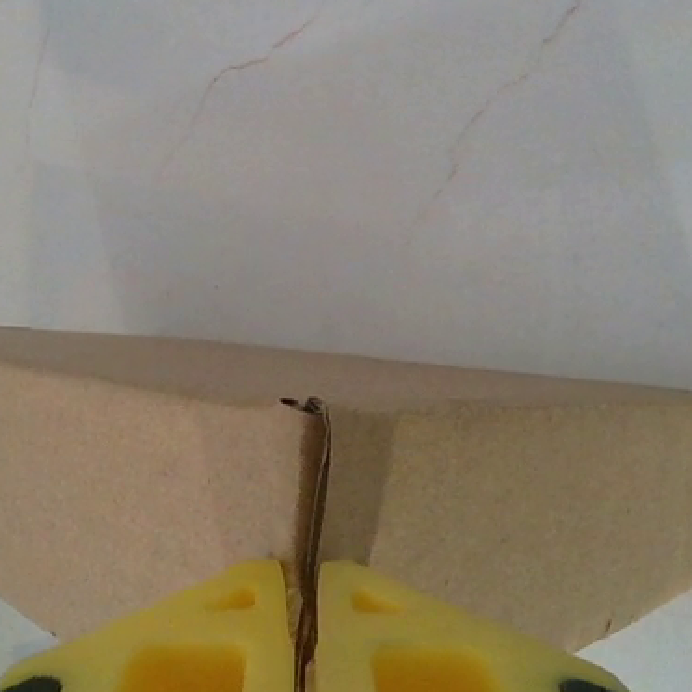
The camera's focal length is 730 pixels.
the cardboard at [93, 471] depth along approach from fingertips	3 cm.
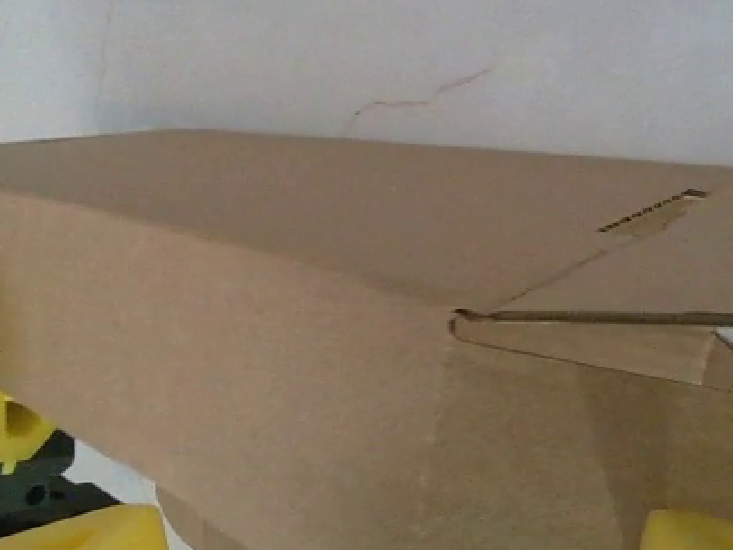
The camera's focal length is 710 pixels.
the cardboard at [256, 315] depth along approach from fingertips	4 cm.
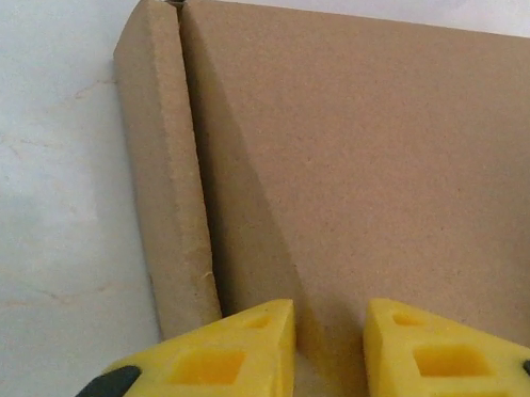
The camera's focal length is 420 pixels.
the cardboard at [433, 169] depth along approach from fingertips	5 cm.
